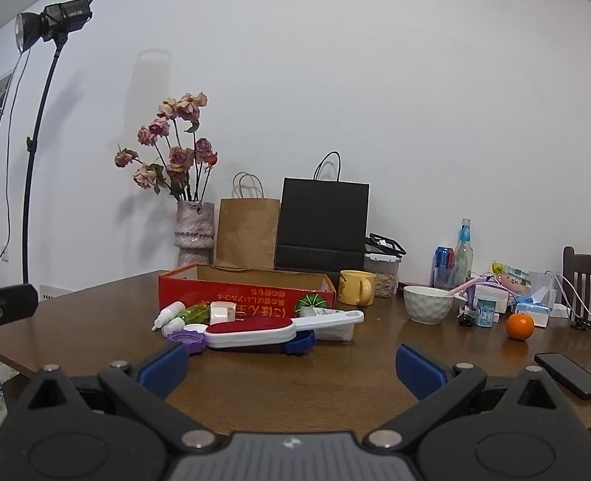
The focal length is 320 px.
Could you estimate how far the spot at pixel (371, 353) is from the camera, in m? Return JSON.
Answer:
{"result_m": 0.44}
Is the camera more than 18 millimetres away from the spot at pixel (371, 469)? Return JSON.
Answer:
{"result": true}
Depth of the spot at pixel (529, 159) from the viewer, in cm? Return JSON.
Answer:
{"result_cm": 91}
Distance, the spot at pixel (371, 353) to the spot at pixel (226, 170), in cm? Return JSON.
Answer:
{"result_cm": 80}
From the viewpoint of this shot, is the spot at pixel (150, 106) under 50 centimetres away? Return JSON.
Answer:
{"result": false}
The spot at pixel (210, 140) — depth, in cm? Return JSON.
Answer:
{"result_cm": 104}
